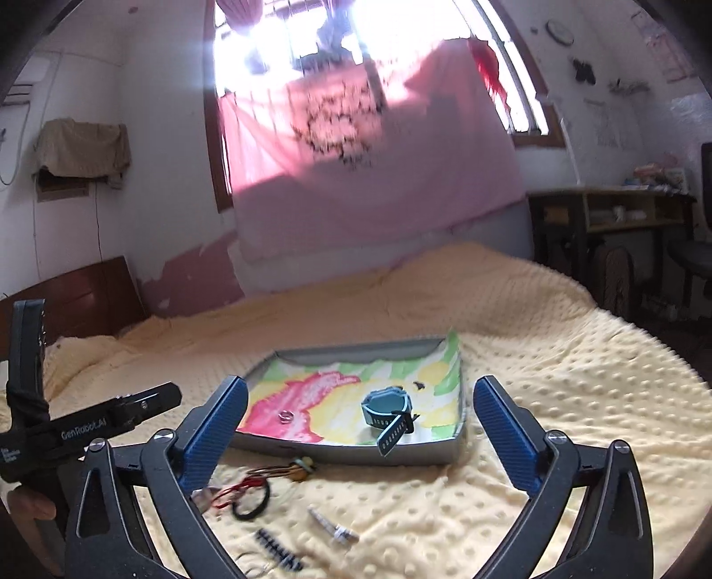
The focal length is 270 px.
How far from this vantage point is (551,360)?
276 millimetres

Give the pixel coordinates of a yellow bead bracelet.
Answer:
(299, 470)

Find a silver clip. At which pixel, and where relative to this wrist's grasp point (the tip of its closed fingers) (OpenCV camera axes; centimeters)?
(333, 529), offset (-2.2, 14.8, 3.4)

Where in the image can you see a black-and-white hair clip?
(279, 550)

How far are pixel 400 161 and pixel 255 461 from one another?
113.5 centimetres

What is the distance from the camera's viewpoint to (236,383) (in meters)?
0.098

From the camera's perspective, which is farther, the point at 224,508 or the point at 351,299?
the point at 351,299

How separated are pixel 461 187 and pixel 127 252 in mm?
2033

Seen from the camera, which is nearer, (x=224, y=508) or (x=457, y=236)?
(x=224, y=508)

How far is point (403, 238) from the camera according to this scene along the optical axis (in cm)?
113.8

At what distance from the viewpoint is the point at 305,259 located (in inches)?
48.55

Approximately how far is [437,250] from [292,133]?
0.851 m

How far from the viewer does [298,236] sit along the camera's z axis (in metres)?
1.194

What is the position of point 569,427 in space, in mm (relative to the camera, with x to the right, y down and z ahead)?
(209, 125, 188)

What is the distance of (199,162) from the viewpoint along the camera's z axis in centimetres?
114.9

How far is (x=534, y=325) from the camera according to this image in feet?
1.507

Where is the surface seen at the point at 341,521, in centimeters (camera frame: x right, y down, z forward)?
(-1.4, 18.0, 16.9)

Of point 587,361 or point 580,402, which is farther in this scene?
point 587,361

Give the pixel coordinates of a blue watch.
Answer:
(388, 408)

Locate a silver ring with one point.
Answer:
[286,417]

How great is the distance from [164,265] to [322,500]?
1674 millimetres

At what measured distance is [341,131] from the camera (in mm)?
1047
